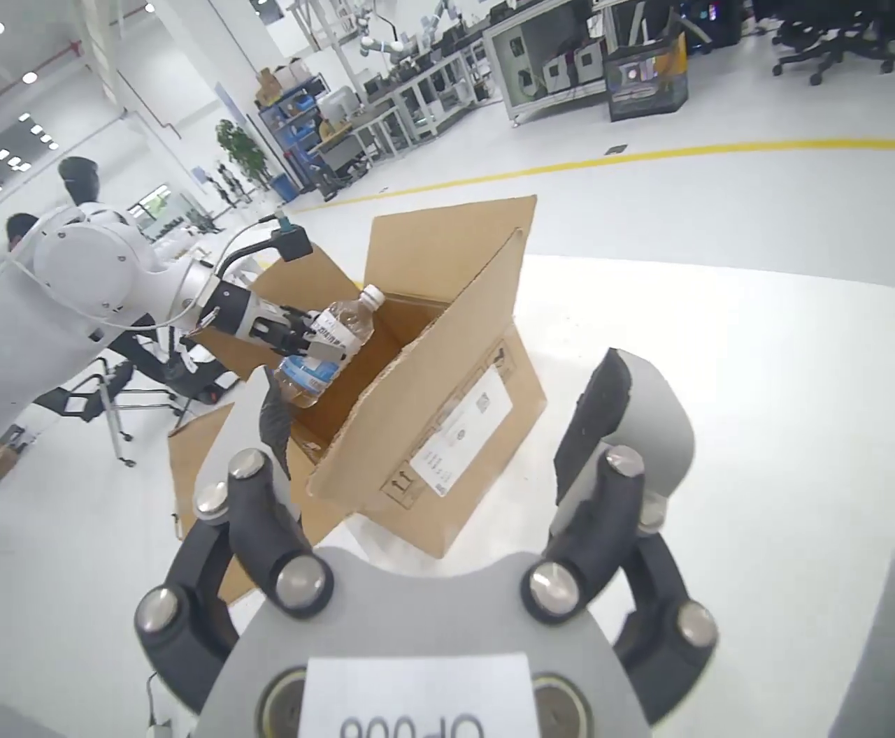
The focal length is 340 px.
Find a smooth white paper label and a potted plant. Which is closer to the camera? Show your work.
Smooth white paper label: at (473, 421), depth ≈ 35.5 cm
Potted plant: at (243, 152), depth ≈ 480.0 cm
Compare the depths: 35.5 < 480.0
Answer: smooth white paper label
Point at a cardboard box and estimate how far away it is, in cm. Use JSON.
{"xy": [408, 439], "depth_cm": 28.8}
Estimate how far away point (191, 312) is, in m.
0.34
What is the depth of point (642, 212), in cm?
175.5
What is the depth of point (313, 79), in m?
4.22
